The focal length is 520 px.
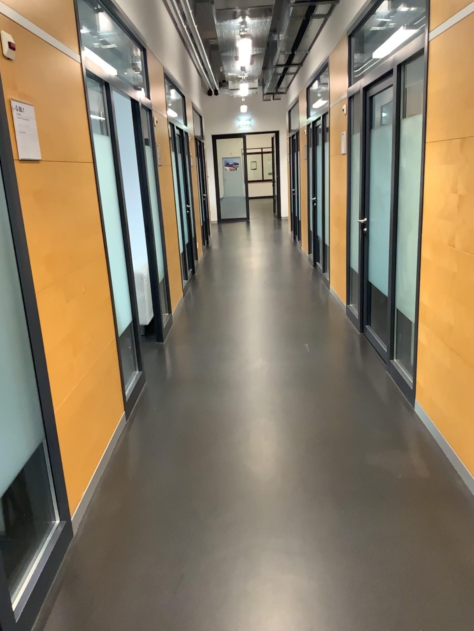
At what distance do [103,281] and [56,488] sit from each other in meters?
1.26

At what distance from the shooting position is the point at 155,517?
7.77ft

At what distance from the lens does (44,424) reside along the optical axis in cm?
204

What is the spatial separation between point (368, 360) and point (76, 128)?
2683mm

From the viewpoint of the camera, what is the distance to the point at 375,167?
4016 mm

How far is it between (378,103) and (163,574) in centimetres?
347

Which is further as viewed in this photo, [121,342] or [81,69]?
[121,342]

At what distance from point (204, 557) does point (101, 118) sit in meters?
2.43

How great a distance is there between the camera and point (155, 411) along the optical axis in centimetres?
342

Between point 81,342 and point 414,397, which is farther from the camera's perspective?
point 414,397

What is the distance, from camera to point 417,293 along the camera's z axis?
2.89m

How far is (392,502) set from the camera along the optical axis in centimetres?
237

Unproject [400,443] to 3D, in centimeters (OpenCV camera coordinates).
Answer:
(89, 74, 285)

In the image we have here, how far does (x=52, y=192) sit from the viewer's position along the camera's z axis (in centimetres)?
221

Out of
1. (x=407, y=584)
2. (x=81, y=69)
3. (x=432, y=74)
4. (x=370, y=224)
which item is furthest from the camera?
(x=370, y=224)

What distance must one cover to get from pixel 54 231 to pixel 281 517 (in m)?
1.59

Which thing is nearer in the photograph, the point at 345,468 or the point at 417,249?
the point at 345,468

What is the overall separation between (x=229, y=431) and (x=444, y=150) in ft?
6.30

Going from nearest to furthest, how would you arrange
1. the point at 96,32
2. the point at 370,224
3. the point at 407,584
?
the point at 407,584
the point at 96,32
the point at 370,224

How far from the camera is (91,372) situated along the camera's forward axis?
2674mm

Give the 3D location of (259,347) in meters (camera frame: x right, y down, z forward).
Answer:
(0.20, 0.34, 4.49)

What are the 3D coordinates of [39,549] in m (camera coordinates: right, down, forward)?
(-0.75, 0.92, 2.00)

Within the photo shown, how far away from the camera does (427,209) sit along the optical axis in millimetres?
2744
